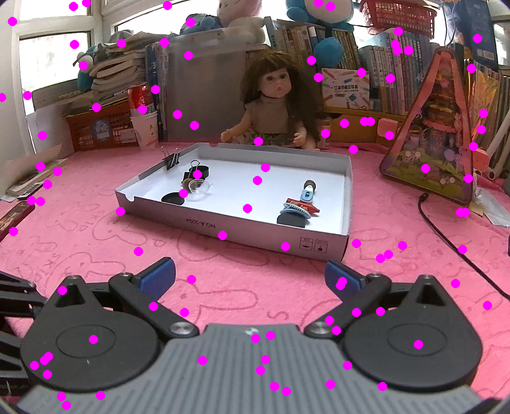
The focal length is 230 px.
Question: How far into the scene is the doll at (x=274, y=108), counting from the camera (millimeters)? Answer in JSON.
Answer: {"answer_mm": 471}

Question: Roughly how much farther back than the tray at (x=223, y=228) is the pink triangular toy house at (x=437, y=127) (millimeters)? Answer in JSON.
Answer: {"answer_mm": 44}

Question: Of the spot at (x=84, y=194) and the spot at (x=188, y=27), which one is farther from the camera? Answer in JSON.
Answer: {"answer": "spot at (x=188, y=27)"}

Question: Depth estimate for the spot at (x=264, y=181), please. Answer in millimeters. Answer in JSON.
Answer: {"answer_mm": 377}

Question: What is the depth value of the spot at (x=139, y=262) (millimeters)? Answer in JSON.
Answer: {"answer_mm": 225}

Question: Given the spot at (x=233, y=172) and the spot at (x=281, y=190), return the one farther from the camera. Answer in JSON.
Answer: {"answer": "spot at (x=233, y=172)"}

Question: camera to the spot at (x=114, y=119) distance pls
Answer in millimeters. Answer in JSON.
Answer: {"answer_mm": 624}

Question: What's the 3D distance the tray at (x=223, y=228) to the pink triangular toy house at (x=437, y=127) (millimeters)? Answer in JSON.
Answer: {"answer_mm": 368}

